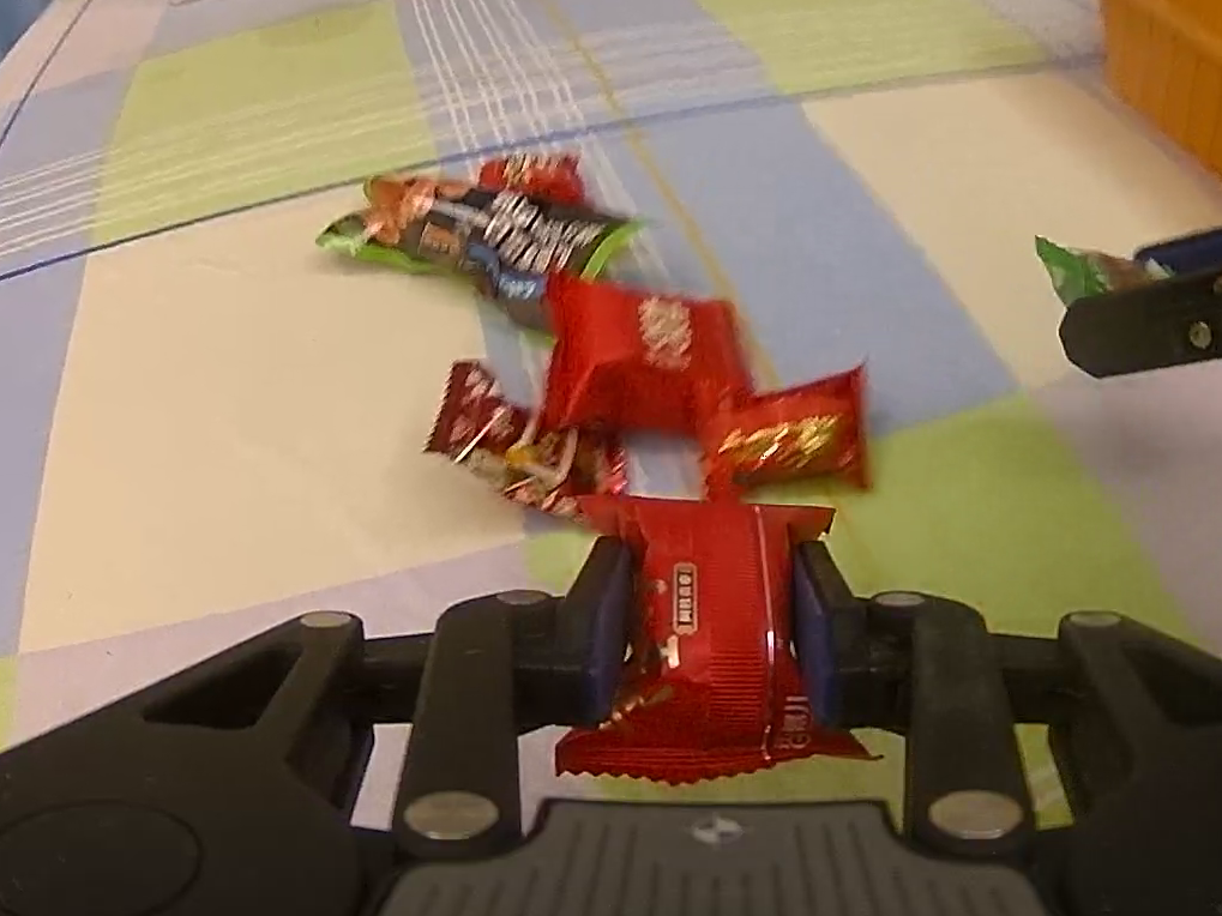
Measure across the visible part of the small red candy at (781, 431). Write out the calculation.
Actual size ≈ 3.8 cm
Opposite edges: (715, 435), (865, 427)
Size in the image = sqrt((865 - 715)^2 + (435 - 427)^2) = 150 px
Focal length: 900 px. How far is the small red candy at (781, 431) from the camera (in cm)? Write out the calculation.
Distance from the camera = focal length * actual size / size in the image = 900 * 3.8 / 150 = 22.8 cm
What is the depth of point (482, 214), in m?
0.263
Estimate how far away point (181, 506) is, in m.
0.212
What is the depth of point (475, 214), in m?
0.264
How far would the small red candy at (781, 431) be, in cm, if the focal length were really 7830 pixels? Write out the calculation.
Distance from the camera = focal length * actual size / size in the image = 7830 * 3.8 / 150 = 198.4 cm
